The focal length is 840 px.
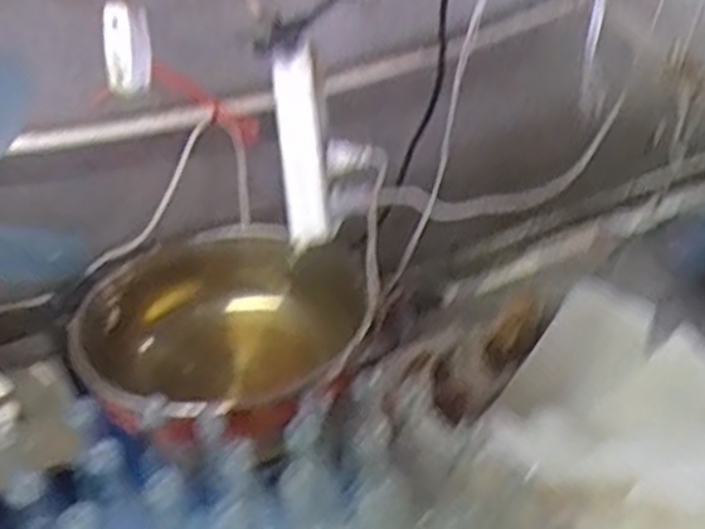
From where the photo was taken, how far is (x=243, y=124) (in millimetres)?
1062

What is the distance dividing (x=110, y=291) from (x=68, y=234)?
0.100 meters

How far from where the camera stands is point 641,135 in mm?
1483

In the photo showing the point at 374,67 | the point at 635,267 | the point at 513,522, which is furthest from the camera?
the point at 635,267

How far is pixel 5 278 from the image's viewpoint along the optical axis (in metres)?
0.951

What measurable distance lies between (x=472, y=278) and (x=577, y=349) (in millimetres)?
393

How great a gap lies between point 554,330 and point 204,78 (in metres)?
0.564

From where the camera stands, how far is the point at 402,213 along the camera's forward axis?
3.980ft

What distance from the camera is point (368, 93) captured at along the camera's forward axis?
114.2cm

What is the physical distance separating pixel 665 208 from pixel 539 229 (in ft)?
1.046

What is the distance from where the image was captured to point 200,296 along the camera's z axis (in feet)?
3.616

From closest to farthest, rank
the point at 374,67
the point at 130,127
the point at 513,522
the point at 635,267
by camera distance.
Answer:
the point at 513,522
the point at 130,127
the point at 374,67
the point at 635,267

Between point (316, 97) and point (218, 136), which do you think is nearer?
point (316, 97)

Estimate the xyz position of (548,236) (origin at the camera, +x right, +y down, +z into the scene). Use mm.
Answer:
(353, -51, 1521)

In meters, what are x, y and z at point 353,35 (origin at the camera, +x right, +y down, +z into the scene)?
(0.001, -0.289, 1.067)

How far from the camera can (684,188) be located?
1635 mm

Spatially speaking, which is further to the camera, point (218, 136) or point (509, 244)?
point (509, 244)

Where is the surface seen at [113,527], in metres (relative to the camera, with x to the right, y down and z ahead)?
(-0.209, 0.230, 0.739)

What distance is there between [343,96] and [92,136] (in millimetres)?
326

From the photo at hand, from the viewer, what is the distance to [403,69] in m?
1.169

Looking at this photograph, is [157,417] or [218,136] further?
[218,136]

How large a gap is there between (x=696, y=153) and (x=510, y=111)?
546mm

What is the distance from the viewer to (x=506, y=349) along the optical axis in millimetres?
1077
